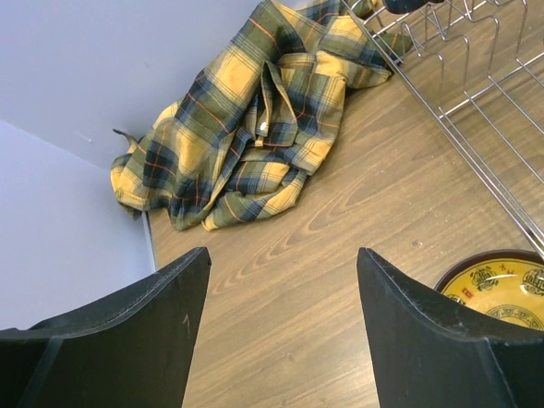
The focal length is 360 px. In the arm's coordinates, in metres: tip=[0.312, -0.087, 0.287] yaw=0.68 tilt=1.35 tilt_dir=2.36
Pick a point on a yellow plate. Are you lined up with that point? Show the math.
Yellow plate: at (508, 284)
Going straight down, the gripper lands at: (414, 330)
Error right in the picture ≈ 0.092 m
Error up in the picture ≈ 0.035 m
Picture right, in the arm's axes = (cos(yaw), sin(yaw)) = (cos(0.68), sin(0.68)) = (0.778, 0.629)
Picture up, in the arm's axes = (-sin(yaw), cos(yaw)) = (-0.629, 0.778)
Move = error right × picture right + error up × picture up = 0.092 × (0.778, 0.629) + 0.035 × (-0.629, 0.778) = (0.050, 0.085) m
Target = tip + move = (0.312, -0.087) + (0.050, 0.085) = (0.362, -0.002) m
Length of the move = √(0.050² + 0.085²) = 0.099 m
Lined up (within 0.02 m)? 0.099 ≥ 0.02, so no
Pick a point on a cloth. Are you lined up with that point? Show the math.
Cloth: at (228, 154)
Going straight down, the gripper lands at: (414, 330)
Error right in the picture ≈ -0.221 m
Error up in the picture ≈ 0.253 m
Picture right, in the arm's axes = (cos(yaw), sin(yaw)) = (cos(0.68), sin(0.68)) = (0.778, 0.629)
Picture up, in the arm's axes = (-sin(yaw), cos(yaw)) = (-0.629, 0.778)
Move = error right × picture right + error up × picture up = -0.221 × (0.778, 0.629) + 0.253 × (-0.629, 0.778) = (-0.331, 0.058) m
Target = tip + move = (0.312, -0.087) + (-0.331, 0.058) = (-0.019, -0.029) m
Length of the move = √((-0.331)² + 0.058²) = 0.336 m
Lined up (within 0.02 m)? 0.336 ≥ 0.02, so no
